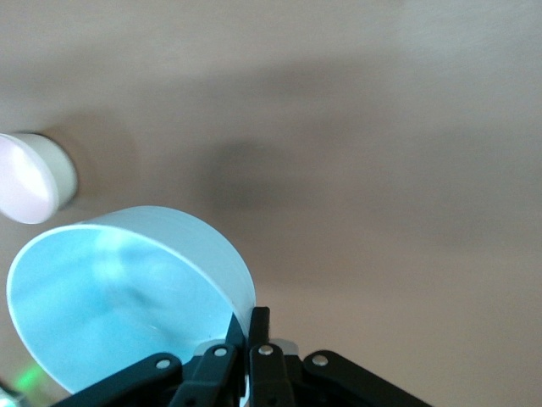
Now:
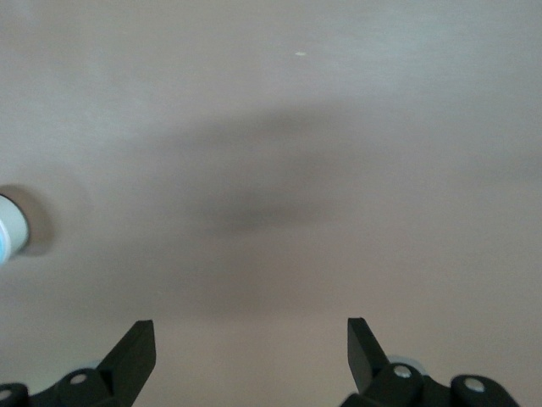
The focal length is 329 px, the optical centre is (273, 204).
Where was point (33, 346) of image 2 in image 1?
hidden
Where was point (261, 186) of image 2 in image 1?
[365, 157]
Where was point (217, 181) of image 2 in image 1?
[306, 146]
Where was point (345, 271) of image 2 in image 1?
[457, 278]
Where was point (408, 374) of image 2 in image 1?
on the gripper
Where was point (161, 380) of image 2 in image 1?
hidden
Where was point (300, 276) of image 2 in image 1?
[394, 276]
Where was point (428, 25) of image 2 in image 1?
out of view
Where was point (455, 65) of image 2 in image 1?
out of view
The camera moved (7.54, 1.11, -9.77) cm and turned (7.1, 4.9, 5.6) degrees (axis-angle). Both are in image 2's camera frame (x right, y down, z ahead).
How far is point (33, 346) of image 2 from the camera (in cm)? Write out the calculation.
Same point in image 1: hidden, so can't triangulate
Estimated depth ≈ 61.2 cm
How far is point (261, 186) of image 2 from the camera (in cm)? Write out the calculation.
Same point in image 1: (365, 157)
Lens distortion: small
Corrected for the turn = (365, 157) rotated by (-7.1, -4.9, -5.6) degrees = (332, 191)
Parallax in x = 332 − 261 = 71 px
Pixels from centre = 332 − 273 = 59 px
Depth = (focal length × move right − pixels from centre × move ahead) ÷ parallax = (329 × 7.54 − 59 × (-9.77)) ÷ 71 = (2480.66 − (-576.43)) ÷ 71 = 3057.09 ÷ 71 = 43.1 cm
